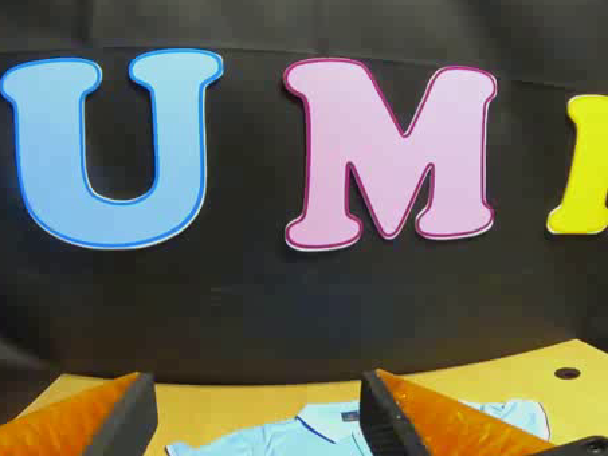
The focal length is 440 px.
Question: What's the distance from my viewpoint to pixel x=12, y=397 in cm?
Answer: ~62.9cm

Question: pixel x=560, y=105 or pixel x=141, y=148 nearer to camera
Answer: pixel x=141, y=148

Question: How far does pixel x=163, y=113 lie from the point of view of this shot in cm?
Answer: ~55.0cm

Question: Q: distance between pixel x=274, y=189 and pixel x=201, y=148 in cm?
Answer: ~12.0cm

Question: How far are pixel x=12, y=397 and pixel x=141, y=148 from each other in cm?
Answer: ~60.4cm

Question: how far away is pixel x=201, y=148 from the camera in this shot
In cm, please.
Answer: ~57.0cm

